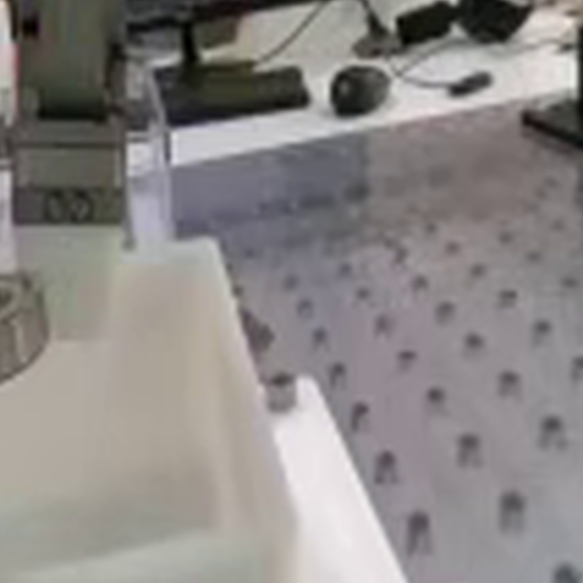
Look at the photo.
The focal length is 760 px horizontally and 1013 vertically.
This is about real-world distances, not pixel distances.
As the crow flies, the point at (409, 420) to the point at (569, 266) is 117 millimeters.
Seen from the camera, the point at (409, 156) lies at a depth of 477 millimeters.
Looking at the point at (409, 420) and the point at (431, 195), the camera sits closer to the point at (409, 420).
